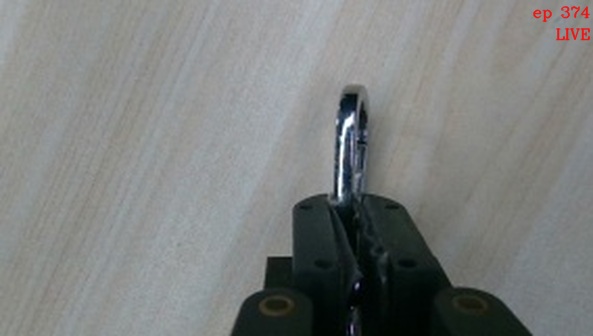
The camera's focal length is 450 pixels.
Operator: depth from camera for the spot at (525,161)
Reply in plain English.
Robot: Roughly 110 millimeters from the viewpoint.
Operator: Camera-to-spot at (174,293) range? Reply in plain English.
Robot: Roughly 117 millimeters.
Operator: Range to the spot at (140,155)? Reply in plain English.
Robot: Looks like 121 millimeters.
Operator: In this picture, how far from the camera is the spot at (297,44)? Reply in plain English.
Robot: Roughly 119 millimeters from the viewpoint.
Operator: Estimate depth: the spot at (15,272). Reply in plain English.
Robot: The depth is 123 millimeters.
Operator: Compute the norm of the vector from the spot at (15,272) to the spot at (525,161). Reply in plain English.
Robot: I get 136 millimeters.
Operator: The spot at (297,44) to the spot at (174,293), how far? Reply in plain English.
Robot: About 72 millimeters.
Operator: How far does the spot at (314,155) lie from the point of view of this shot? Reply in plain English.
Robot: The depth is 116 millimeters.
